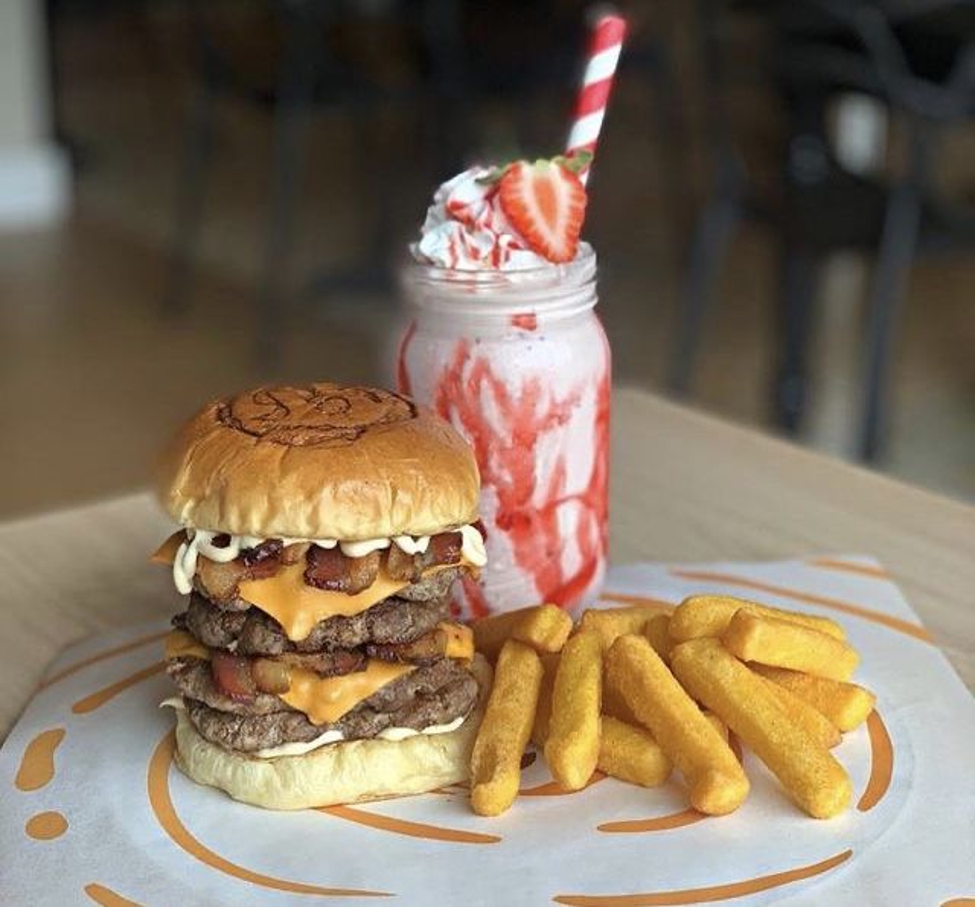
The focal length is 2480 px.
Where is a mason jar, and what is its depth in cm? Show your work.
Position in the image: (521, 418)
Edges: (491, 272), (564, 607)
Apparent size = √((564 − 491)² + (607 − 272)²) = 343 px
True size ≈ 12.9 cm
Distance = focal length × true size ÷ apparent size = 2480 × 12.9 ÷ 343 = 93.3 cm
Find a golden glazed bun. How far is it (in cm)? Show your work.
Position in the image: (319, 467)
Edges: (163, 464), (474, 470)
Apparent size = √((474 − 163)² + (470 − 464)²) = 311 px
True size ≈ 10.4 cm
Distance = focal length × true size ÷ apparent size = 2480 × 10.4 ÷ 311 = 82.9 cm
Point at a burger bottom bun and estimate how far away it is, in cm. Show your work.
Position in the image: (334, 767)
Edges: (185, 773), (468, 758)
Apparent size = √((468 − 185)² + (773 − 758)²) = 283 px
True size ≈ 9.6 cm
Distance = focal length × true size ÷ apparent size = 2480 × 9.6 ÷ 283 = 84.1 cm
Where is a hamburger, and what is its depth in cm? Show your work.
Position in the image: (322, 596)
Edges: (313, 386), (328, 804)
Apparent size = √((328 − 313)² + (804 − 386)²) = 418 px
True size ≈ 14.1 cm
Distance = focal length × true size ÷ apparent size = 2480 × 14.1 ÷ 418 = 83.7 cm
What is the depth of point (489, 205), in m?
0.912
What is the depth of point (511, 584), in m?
0.959
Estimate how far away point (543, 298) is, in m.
0.914
